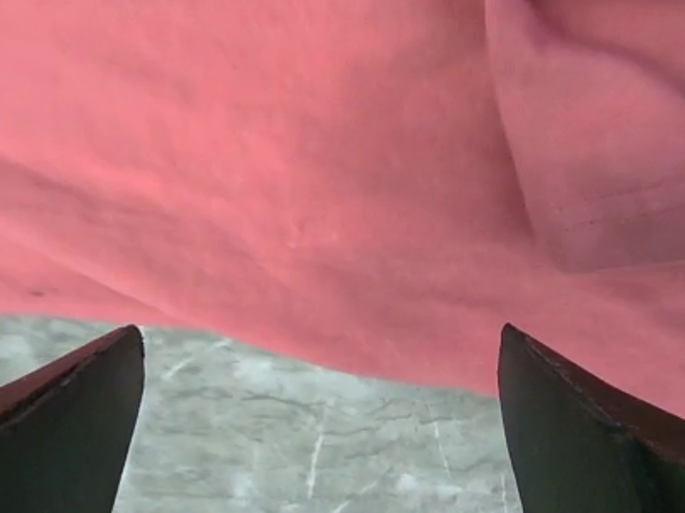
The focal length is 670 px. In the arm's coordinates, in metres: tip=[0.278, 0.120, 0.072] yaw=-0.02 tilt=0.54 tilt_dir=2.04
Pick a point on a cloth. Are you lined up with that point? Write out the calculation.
Cloth: at (345, 113)
Going straight down, the gripper lands at: (381, 246)
Error right in the image ~ -0.011 m
Error up in the image ~ 0.041 m
Image right, in the arm's axes = (cos(yaw), sin(yaw)) = (cos(-0.02), sin(-0.02)) = (1.000, -0.020)
Image up, in the arm's axes = (-sin(yaw), cos(yaw)) = (0.020, 1.000)
Move = error right * image right + error up * image up = -0.011 * (1.000, -0.020) + 0.041 * (0.020, 1.000) = (-0.010, 0.041) m
Target = tip + move = (0.278, 0.120) + (-0.010, 0.041) = (0.268, 0.161) m
Distance to move = sqrt((-0.010)**2 + 0.041**2) = 0.042 m
Lined up (within 0.02 m)? 0.042 >= 0.02, so no
